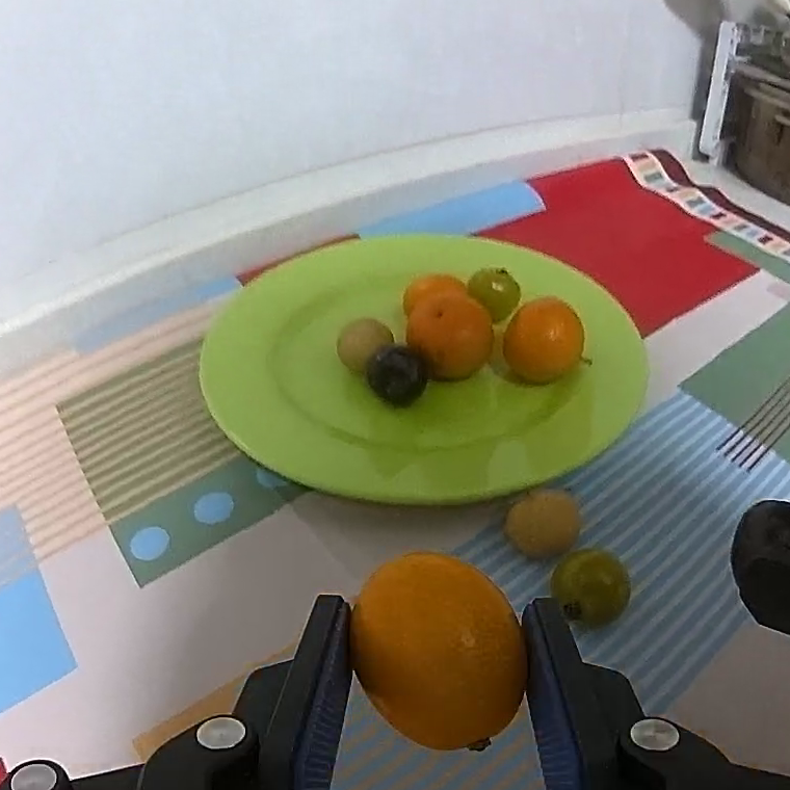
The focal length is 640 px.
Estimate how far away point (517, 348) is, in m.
0.290
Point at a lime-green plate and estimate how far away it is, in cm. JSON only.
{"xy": [279, 392], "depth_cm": 28.9}
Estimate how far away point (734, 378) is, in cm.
32.4
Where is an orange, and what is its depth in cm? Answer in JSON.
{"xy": [435, 631], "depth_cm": 10.6}
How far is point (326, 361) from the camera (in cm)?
31.7
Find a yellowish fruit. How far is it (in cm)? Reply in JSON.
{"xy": [545, 524], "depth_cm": 22.7}
